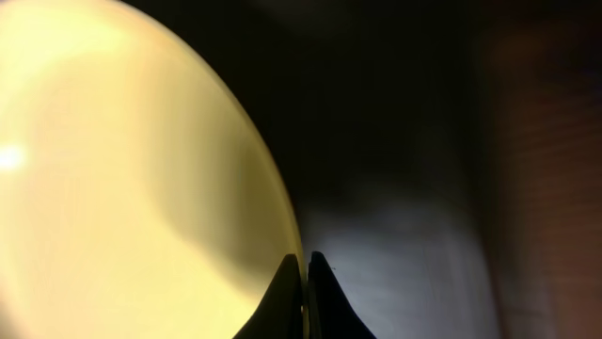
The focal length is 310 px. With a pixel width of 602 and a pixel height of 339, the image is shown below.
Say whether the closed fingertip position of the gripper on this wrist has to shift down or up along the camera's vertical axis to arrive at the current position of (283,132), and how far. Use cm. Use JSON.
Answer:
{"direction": "up", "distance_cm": 5.0}

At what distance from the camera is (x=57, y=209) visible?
0.152 metres

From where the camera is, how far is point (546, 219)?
0.405ft

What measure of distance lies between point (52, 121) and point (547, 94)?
220 millimetres

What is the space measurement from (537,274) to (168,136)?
6.66 inches

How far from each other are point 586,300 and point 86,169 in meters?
0.228

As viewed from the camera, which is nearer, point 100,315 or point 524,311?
point 524,311

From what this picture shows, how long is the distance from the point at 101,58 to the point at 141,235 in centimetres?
8.4

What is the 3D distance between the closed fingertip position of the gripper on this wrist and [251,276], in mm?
47

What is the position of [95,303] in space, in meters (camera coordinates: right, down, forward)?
(-0.101, 0.068, 0.151)

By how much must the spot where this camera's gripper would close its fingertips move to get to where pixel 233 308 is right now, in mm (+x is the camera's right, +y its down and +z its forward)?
(-29, 28, 41)

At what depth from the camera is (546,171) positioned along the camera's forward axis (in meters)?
0.122

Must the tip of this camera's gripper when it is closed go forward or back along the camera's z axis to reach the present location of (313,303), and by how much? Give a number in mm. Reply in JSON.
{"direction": "back", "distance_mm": 28}

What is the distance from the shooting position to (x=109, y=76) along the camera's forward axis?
13.9cm

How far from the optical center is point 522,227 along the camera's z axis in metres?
0.125

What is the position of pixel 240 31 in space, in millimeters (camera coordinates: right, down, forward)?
(-25, -59, 131)

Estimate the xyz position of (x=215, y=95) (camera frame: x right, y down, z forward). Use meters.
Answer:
(-0.036, -0.032, 0.133)

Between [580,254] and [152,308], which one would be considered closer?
[580,254]

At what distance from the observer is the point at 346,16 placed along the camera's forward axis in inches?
4.87

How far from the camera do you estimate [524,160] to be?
0.122 meters

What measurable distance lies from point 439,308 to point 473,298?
14 mm

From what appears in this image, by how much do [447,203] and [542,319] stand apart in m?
0.064

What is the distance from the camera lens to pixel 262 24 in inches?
5.10

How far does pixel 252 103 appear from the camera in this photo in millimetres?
134

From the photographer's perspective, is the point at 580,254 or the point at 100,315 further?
the point at 100,315
